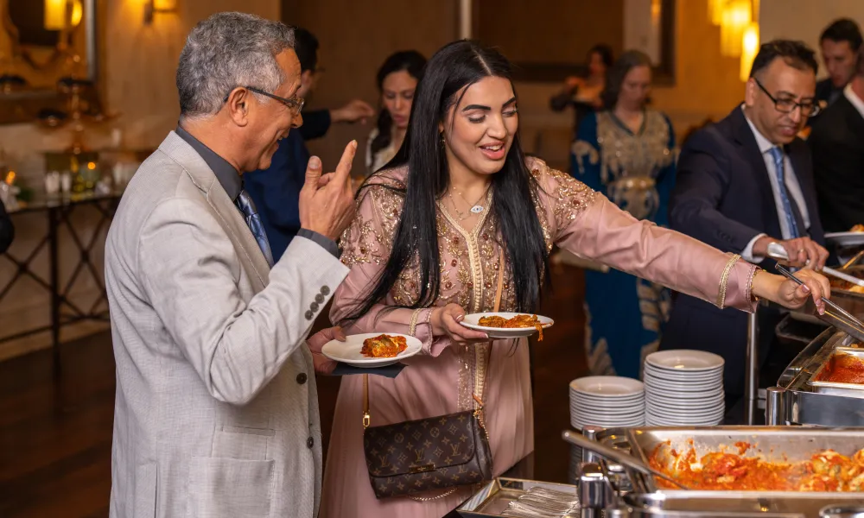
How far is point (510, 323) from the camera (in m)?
1.95
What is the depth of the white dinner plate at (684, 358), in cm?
244.7
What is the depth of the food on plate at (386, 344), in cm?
189.6
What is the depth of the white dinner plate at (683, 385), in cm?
231.2
